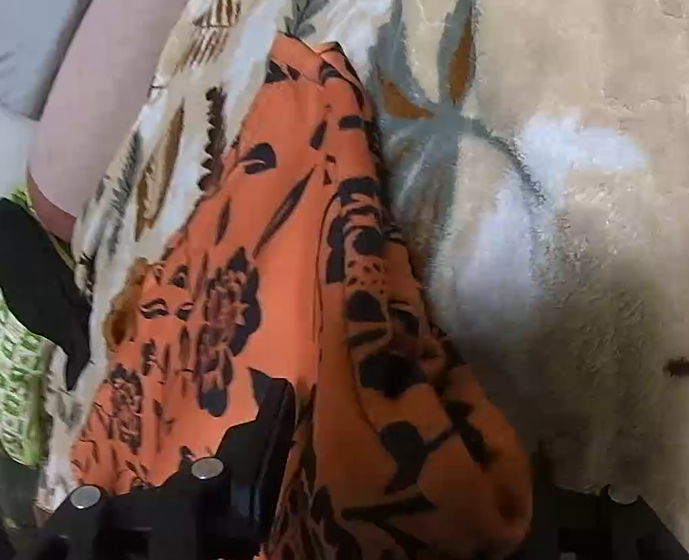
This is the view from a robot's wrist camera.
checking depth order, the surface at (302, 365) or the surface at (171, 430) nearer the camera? surface at (302, 365)
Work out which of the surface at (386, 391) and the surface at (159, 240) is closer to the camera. surface at (386, 391)
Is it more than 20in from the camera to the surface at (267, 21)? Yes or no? no
